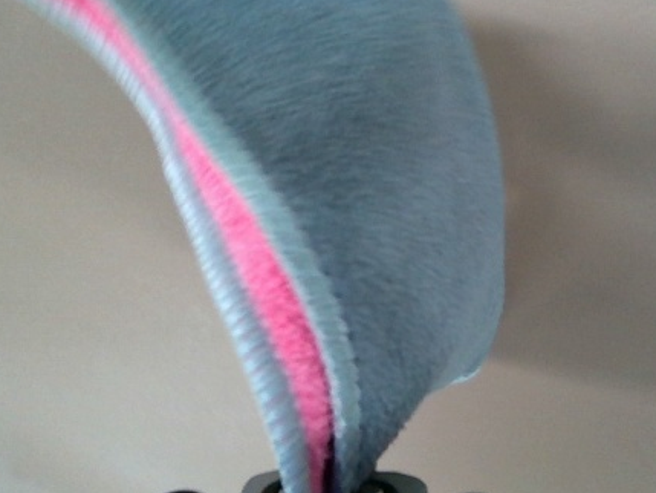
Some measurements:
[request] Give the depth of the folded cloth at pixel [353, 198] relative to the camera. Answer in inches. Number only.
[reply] 5.7
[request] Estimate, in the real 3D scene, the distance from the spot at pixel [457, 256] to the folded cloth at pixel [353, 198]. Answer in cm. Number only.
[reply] 3.8
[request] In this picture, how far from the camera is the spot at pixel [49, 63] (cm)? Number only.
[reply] 29.9
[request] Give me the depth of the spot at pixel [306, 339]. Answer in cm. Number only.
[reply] 13.2
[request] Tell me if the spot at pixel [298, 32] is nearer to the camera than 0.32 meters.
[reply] Yes
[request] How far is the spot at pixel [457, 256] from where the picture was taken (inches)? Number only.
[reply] 6.4
